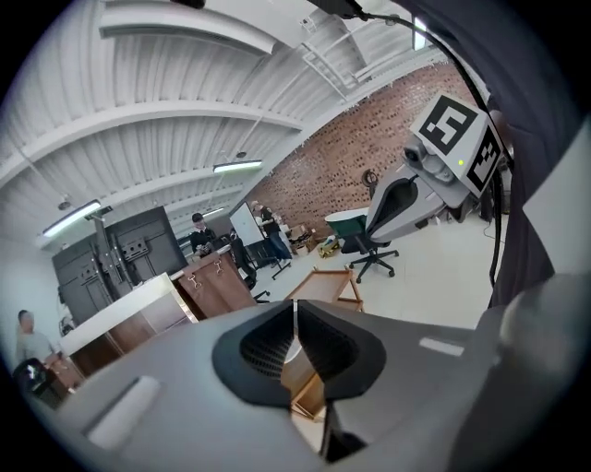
How far does the camera sit from the spot at 404,182? Answer: approximately 0.15 m
Distance from the spot at 379,156 to the spot at 256,135? Answer: approximately 2.47 m
What's the depth of the spot at 379,156 in this frame? Answer: approximately 2.10 m
how far is it the spot at 274,207 to the spot at 178,154 Answer: approximately 2.83 m
Given the spot at 178,154 and the spot at 307,111, return the one closer to the camera. Answer: the spot at 178,154
Looking at this photo, what's the depth of the spot at 182,151? Answer: approximately 1.80 m
